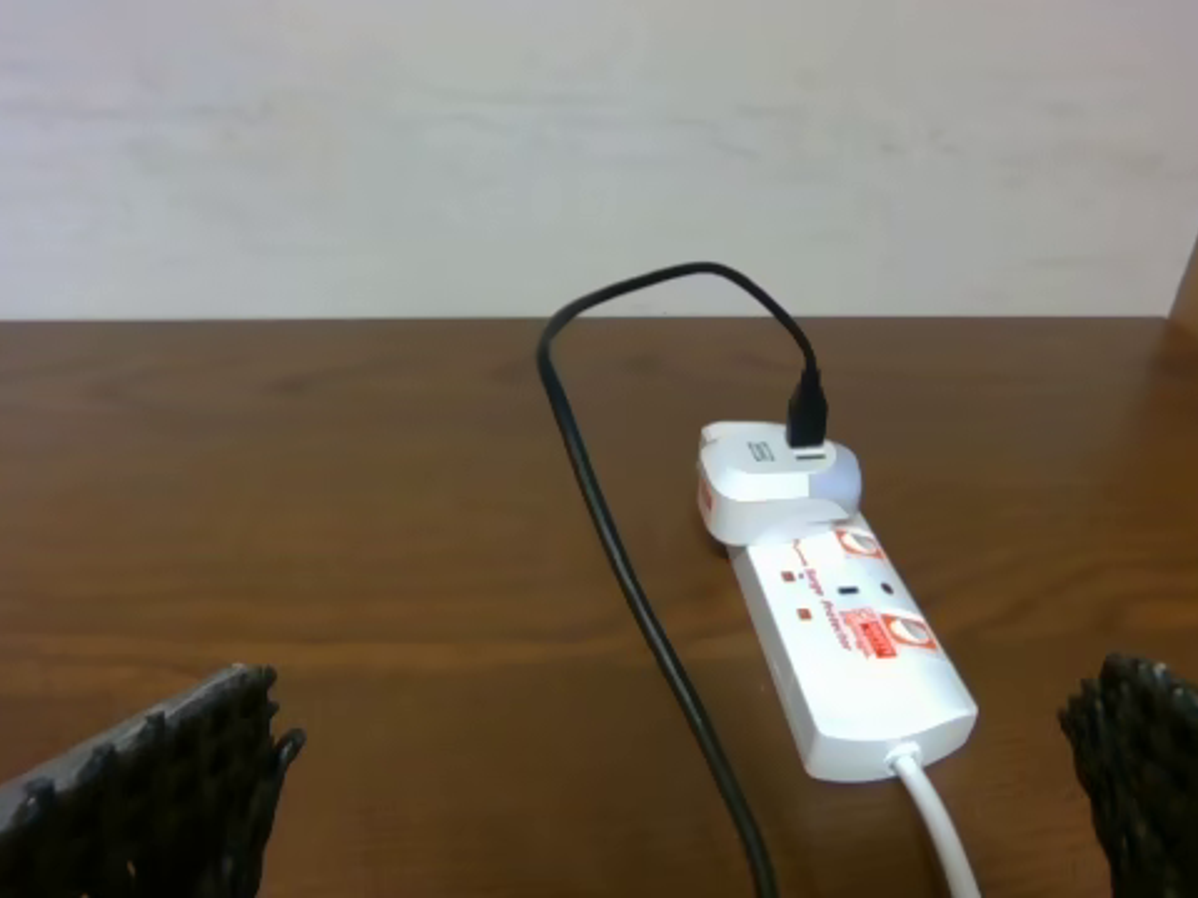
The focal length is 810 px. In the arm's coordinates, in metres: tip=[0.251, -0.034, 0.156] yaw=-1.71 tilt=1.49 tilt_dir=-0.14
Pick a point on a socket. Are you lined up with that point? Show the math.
Socket: pixel (854, 634)
Where the gripper would land if lowered straight down: below the image
Error right in the image ~ 0.078 m
Error up in the image ~ 0.165 m
Image right, in the arm's axes = (cos(yaw), sin(yaw)) = (cos(-1.71), sin(-1.71)) = (-0.139, -0.990)
Image up, in the arm's axes = (-sin(yaw), cos(yaw)) = (0.990, -0.139)
Move = error right * image right + error up * image up = 0.078 * (-0.139, -0.990) + 0.165 * (0.990, -0.139) = (0.153, -0.100) m
New position = tip + move = (0.251, -0.034) + (0.153, -0.100) = (0.404, -0.134) m
Distance to move = sqrt(0.153**2 + (-0.100)**2) = 0.183 m
Lined up (within 0.02 m)? 0.183 >= 0.02, so no
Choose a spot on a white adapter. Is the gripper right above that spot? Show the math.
White adapter: pixel (764, 470)
Where the gripper would land if lowered straight down: below the image
Error right in the image ~ 0.048 m
Error up in the image ~ 0.230 m
Image right, in the arm's axes = (cos(yaw), sin(yaw)) = (cos(-1.71), sin(-1.71)) = (-0.139, -0.990)
Image up, in the arm's axes = (-sin(yaw), cos(yaw)) = (0.990, -0.139)
Move = error right * image right + error up * image up = 0.048 * (-0.139, -0.990) + 0.230 * (0.990, -0.139) = (0.221, -0.079) m
New position = tip + move = (0.251, -0.034) + (0.221, -0.079) = (0.472, -0.113) m
Distance to move = sqrt(0.221**2 + (-0.079)**2) = 0.235 m
Lined up (within 0.02 m)? 0.235 >= 0.02, so no
